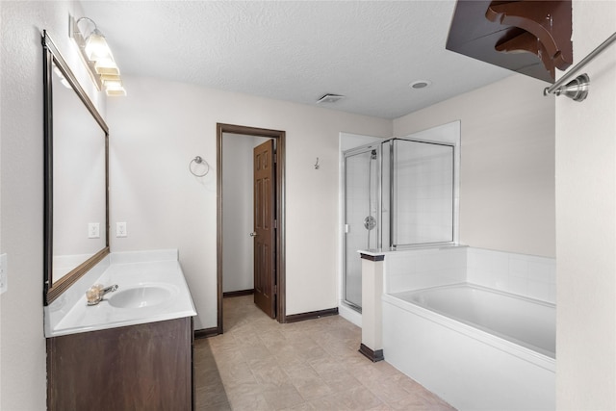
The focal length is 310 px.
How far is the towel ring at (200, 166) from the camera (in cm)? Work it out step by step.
Edges: (191, 160), (206, 174)
Real size ~ 20.5 cm
Size in the image = sqrt((206 - 191)**2 + (174 - 160)**2) = 21 px
Distance = focal length * real size / size in the image = 310 * 20.5 / 21 = 302.6 cm
